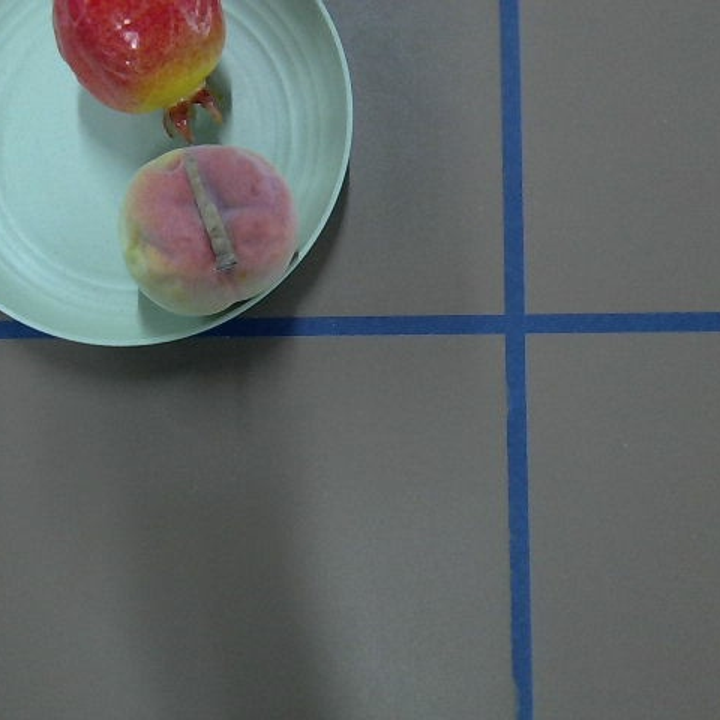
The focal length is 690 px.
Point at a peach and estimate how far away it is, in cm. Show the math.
Pixel: (207, 218)
Endpoints: (122, 230), (296, 230)
Size in pixels = 296 - 122 = 174 px
Physical size ≈ 7.7 cm
Depth = focal length × physical size / size in pixels = 690 × 7.7 / 174 = 30.5 cm
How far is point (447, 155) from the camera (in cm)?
36.2
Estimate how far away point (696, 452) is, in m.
0.352
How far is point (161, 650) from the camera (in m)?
0.370
